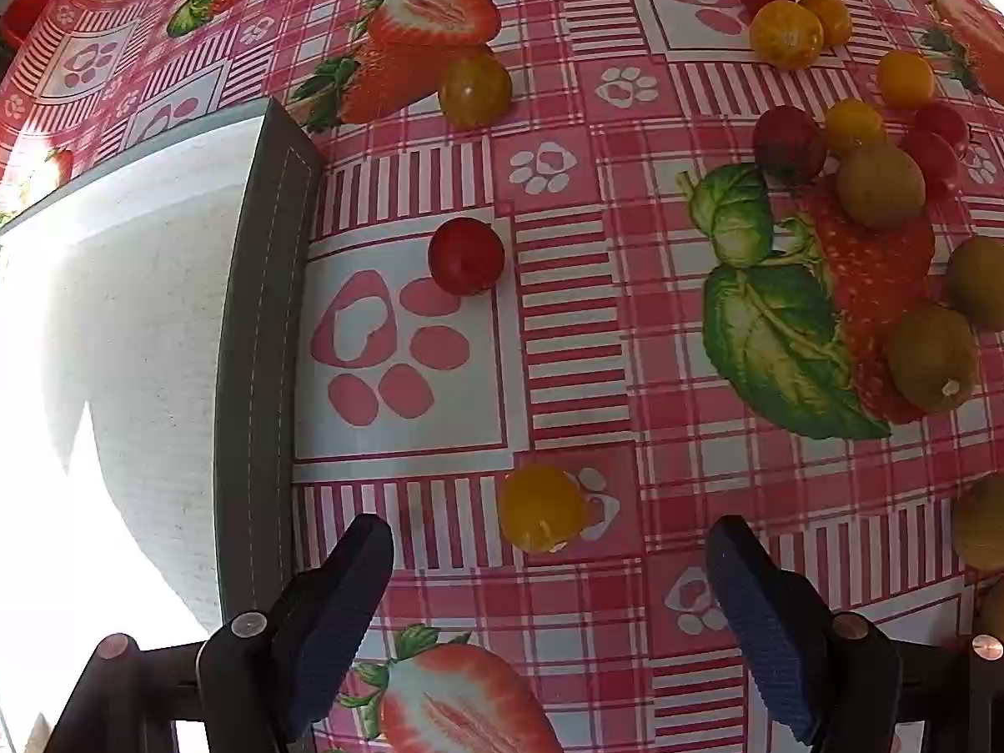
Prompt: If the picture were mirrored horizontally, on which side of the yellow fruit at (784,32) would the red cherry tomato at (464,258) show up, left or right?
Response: right

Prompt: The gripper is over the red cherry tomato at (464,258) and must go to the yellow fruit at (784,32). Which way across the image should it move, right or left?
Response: right

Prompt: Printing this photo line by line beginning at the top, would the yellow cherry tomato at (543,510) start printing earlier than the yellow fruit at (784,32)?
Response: no

